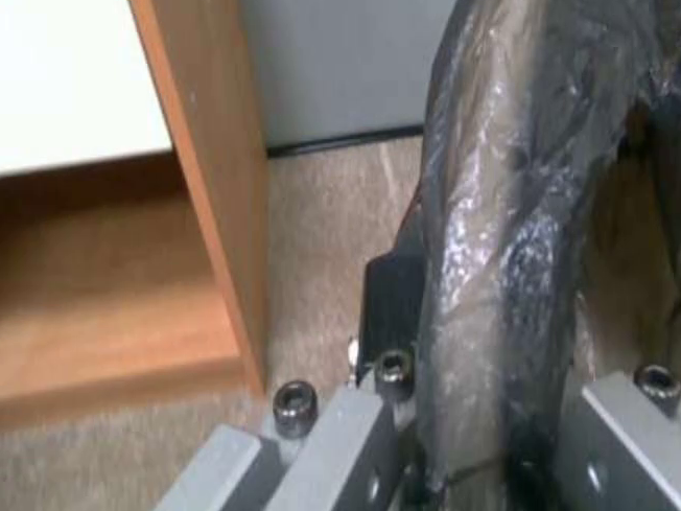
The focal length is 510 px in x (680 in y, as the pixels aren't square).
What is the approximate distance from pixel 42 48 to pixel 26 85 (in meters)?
0.023

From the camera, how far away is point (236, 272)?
494mm

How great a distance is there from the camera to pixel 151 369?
0.552m

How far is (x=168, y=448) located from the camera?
1.863 ft

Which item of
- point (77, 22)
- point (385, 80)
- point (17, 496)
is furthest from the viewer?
point (385, 80)

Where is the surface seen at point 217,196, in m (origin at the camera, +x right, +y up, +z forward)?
(-0.101, 0.037, 0.441)

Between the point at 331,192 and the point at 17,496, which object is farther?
the point at 331,192

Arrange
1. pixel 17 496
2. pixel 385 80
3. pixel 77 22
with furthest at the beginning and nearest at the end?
pixel 385 80, pixel 17 496, pixel 77 22

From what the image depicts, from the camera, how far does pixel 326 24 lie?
0.666 m

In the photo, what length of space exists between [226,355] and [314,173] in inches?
11.10

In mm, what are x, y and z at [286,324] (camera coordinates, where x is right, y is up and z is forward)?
(-63, -62, 630)

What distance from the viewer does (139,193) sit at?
2.268ft

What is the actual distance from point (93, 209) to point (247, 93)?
9.16 inches

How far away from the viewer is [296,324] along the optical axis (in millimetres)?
629

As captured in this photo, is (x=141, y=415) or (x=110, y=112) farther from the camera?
(x=141, y=415)

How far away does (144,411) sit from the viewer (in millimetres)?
596

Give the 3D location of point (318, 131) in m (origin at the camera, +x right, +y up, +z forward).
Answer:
(-0.032, 0.139, 0.768)

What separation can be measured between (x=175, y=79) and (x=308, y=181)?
40.7 centimetres

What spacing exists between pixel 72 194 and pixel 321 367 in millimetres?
373

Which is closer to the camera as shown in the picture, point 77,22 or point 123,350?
point 77,22

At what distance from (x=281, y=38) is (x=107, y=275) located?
303 millimetres

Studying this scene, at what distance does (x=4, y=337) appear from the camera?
58.8 centimetres

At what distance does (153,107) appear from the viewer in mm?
337
